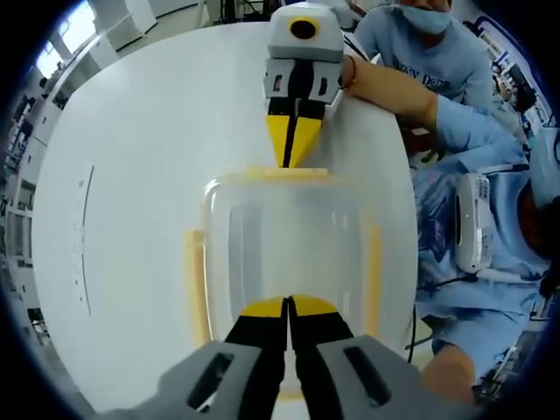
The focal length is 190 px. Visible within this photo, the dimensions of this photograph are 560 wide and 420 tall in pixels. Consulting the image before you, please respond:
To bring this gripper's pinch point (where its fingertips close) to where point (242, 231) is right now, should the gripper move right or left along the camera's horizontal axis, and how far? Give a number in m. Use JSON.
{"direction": "left", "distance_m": 0.044}

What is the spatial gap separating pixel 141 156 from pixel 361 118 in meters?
0.350

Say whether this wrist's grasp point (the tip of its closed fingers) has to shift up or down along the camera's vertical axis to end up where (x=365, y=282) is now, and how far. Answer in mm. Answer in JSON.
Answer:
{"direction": "down", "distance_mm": 41}

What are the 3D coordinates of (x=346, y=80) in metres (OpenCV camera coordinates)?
(0.093, -0.192, 0.215)

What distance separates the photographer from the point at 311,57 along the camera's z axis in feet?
0.460

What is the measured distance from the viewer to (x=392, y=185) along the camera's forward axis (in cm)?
23.0

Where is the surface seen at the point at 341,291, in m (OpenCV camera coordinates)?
(0.069, 0.099, 0.198)

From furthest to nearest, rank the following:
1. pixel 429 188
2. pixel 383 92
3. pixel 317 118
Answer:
pixel 429 188 → pixel 383 92 → pixel 317 118

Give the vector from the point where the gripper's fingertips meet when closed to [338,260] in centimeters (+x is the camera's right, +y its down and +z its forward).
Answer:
(6.6, 1.0, 8.1)

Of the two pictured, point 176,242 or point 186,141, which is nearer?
point 176,242

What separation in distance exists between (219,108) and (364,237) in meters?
0.271

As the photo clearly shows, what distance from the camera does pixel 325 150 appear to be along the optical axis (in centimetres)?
23.1

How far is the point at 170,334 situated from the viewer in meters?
0.170

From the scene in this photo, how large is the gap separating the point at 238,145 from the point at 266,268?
0.509ft

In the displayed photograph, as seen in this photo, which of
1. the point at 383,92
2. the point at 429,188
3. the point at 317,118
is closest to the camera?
the point at 317,118

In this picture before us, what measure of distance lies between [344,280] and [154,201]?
26.3 cm

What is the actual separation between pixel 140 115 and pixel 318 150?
1.055 ft

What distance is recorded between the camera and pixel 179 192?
208 mm

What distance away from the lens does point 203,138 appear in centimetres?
22.4

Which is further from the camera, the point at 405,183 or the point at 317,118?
the point at 405,183

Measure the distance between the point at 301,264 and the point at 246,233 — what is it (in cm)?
7.2

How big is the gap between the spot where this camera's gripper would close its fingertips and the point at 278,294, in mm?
84

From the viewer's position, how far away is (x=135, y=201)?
0.200 metres

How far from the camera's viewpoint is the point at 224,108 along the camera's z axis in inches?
9.24

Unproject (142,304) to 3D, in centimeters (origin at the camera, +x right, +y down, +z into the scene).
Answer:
(-19.9, 13.3, 17.4)

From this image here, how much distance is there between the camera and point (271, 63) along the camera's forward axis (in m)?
0.151

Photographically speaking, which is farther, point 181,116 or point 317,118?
point 181,116
